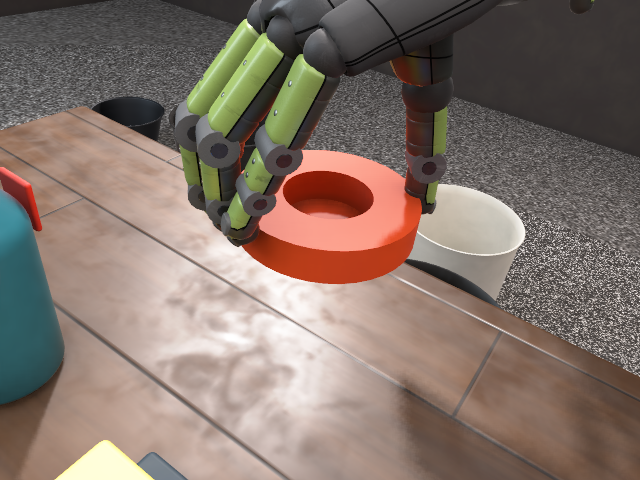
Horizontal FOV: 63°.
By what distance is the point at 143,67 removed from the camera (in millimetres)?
2875

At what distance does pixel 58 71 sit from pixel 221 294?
2.786m

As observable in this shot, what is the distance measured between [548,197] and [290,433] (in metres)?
2.146

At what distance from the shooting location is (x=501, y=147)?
8.365ft

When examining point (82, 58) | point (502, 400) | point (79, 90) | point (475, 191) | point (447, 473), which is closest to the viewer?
point (447, 473)

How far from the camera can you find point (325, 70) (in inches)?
6.12

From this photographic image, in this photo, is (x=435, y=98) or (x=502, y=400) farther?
(x=502, y=400)

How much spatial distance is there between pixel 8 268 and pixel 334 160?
7.00 inches

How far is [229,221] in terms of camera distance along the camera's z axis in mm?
194

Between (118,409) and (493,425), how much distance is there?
9.38 inches

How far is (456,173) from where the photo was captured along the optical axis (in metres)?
2.281

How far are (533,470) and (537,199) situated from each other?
6.696 feet

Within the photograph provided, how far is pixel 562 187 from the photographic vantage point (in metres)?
2.285

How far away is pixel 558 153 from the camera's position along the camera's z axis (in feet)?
8.295

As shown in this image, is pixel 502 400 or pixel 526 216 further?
pixel 526 216

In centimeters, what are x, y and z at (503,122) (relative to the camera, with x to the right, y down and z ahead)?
(99.5, -63.7, 281.0)

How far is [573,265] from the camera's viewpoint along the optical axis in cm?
182.6

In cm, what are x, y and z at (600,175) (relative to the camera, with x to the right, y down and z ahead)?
(131.1, -30.2, 242.2)

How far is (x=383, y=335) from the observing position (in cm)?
39.1

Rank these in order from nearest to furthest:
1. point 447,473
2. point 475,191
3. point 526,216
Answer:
point 447,473
point 475,191
point 526,216

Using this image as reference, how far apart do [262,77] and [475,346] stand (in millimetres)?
293

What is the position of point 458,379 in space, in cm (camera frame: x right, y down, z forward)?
(9.8, 9.8, 36.5)
